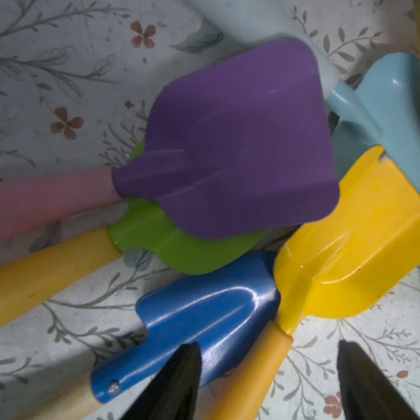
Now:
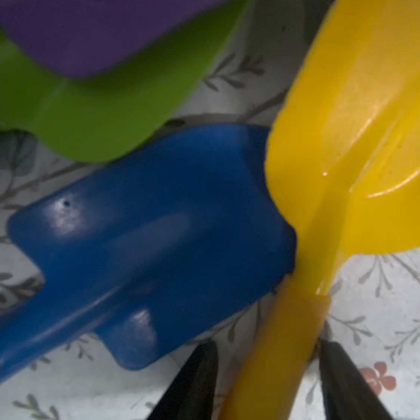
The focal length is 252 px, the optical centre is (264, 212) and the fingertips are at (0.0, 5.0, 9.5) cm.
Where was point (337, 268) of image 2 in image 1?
[300, 321]
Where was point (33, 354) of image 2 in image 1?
[138, 380]
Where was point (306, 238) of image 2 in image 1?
[285, 300]
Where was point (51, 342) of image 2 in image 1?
[147, 373]
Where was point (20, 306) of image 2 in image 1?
[131, 350]
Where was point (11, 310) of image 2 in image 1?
[125, 352]
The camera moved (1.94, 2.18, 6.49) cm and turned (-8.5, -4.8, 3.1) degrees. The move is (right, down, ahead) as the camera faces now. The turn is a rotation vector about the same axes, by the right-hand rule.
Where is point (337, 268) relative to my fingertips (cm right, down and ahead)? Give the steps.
Match in image 1: (300, 321)
Lens distortion: small, but non-square pixels can throw off triangulation
Depth ≈ 8.1 cm
Right of the camera = (x - centre x) × depth / focal length = (337 - 264) × 8.1 / 252 = 2.3 cm
Down from the camera = (y - centre y) × depth / focal length = (268 - 212) × 8.1 / 252 = 1.8 cm
From the fingertips = (right, down, depth) - fingertips = (2.3, 1.8, 8.1) - (0.0, 5.0, 9.5) = (2.3, -3.2, -1.4) cm
Between the fingers? no
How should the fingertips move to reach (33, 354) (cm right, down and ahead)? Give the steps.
Match in image 1: (138, 380)
Lens distortion: small
Corrected for the turn = (138, 380) rotated by (8.5, 4.8, -3.1) degrees = (179, 331)
Disparity in x = 179 - 33 = 146 px
Pixels from centre = 179 - 264 = -85 px
Depth = (focal length × move right - pixels from centre × move ahead) / disparity = (252 × 1.94 - (-85) × 6.49) / 146 = (488.88 - (-551.65)) / 146 = 1040.53 / 146 = 7.1 cm
Right of the camera ≈ -6.6 cm
Down from the camera ≈ 3.8 cm
From the fingertips = (right, down, depth) - fingertips = (-6.6, 3.8, 7.1) - (0.0, 5.0, 9.5) = (-6.6, -1.2, -2.4) cm
Between the fingers? no
